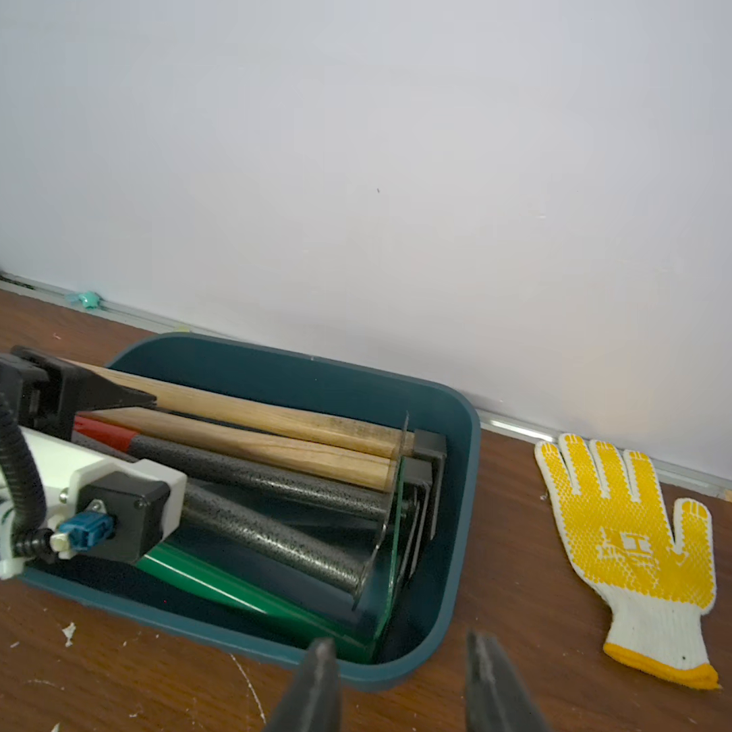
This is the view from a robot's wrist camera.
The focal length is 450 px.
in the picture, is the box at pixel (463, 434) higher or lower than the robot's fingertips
higher
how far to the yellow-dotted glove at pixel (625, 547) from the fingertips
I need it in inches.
approximately 13.7in
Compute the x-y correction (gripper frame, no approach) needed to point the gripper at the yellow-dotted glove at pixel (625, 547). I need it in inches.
right 7.5in, then down 7.1in
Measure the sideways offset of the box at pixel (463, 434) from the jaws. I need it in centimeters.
right 5.7cm
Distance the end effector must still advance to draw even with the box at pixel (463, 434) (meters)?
approximately 0.285m
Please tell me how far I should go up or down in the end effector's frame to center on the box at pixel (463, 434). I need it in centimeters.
down 10.8cm
